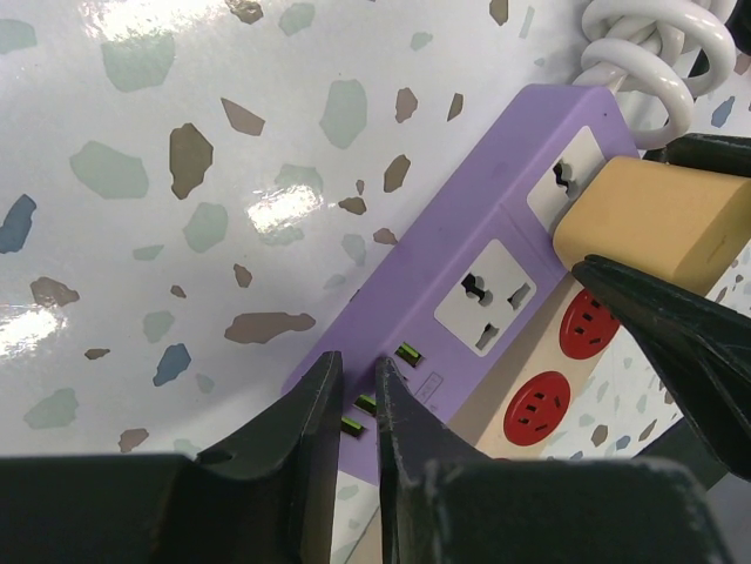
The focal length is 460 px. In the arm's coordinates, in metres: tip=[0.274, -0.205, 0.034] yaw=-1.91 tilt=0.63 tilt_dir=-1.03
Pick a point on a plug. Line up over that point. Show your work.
Plug: pixel (651, 217)
Where the gripper would land: (348, 350)
Error right in the image ≈ 0.083 m
Error up in the image ≈ 0.046 m
Image right, in the arm's axes = (cos(yaw), sin(yaw)) = (cos(-1.91), sin(-1.91)) = (-0.333, -0.943)
Image up, in the arm's axes = (-sin(yaw), cos(yaw)) = (0.943, -0.333)
Move = error right · image right + error up · image up = 0.083 · (-0.333, -0.943) + 0.046 · (0.943, -0.333) = (0.016, -0.094) m
Target = tip + move = (0.274, -0.205) + (0.016, -0.094) = (0.290, -0.299) m
Distance to move = √(0.016² + (-0.094)²) = 0.095 m
Lined up before moving (within 0.02 m)? 0.095 ≥ 0.02, so no
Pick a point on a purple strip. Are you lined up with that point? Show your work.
Purple strip: pixel (469, 223)
Where the gripper would land: (348, 350)
Error right in the image ≈ 0.042 m
Error up in the image ≈ 0.041 m
Image right, in the arm's axes = (cos(yaw), sin(yaw)) = (cos(-1.91), sin(-1.91)) = (-0.333, -0.943)
Image up, in the arm's axes = (-sin(yaw), cos(yaw)) = (0.943, -0.333)
Move = error right · image right + error up · image up = 0.042 · (-0.333, -0.943) + 0.041 · (0.943, -0.333) = (0.025, -0.053) m
Target = tip + move = (0.274, -0.205) + (0.025, -0.053) = (0.299, -0.258) m
Distance to move = √(0.025² + (-0.053)²) = 0.059 m
Lined up (within 0.02 m)? 0.059 ≥ 0.02, so no
